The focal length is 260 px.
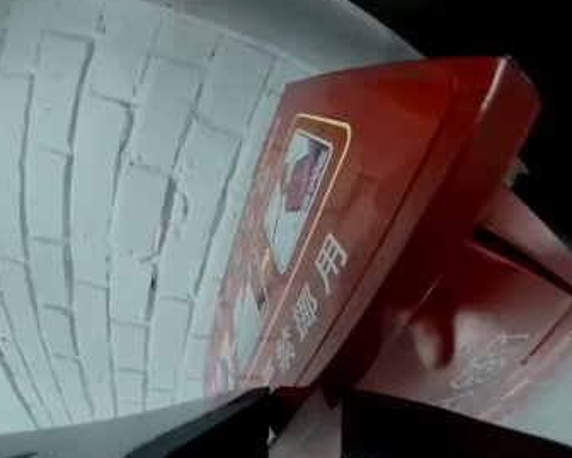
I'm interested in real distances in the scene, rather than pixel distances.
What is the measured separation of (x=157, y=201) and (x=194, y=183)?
0.167 ft

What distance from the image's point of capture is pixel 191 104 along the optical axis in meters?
0.261

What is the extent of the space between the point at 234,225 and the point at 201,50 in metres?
0.201

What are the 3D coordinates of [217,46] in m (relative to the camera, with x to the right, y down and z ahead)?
(-0.072, -0.187, 0.240)

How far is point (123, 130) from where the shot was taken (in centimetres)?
25.6

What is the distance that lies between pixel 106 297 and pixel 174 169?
0.217 m

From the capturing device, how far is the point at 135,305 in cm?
34.8

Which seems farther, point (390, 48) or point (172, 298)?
point (172, 298)

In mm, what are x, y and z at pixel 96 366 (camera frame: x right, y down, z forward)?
(-360, 240, 381)

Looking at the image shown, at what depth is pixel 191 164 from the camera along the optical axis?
288 mm

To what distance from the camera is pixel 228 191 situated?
0.310 metres

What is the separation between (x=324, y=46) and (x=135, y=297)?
15.64 inches

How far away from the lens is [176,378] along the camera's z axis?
0.434 m

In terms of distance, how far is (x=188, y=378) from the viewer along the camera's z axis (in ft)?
1.447

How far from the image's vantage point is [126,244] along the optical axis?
30.9 cm

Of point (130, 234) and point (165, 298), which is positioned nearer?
point (130, 234)

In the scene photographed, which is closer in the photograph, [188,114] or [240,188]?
[188,114]

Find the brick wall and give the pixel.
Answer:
(55, 213)

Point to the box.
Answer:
[523, 326]
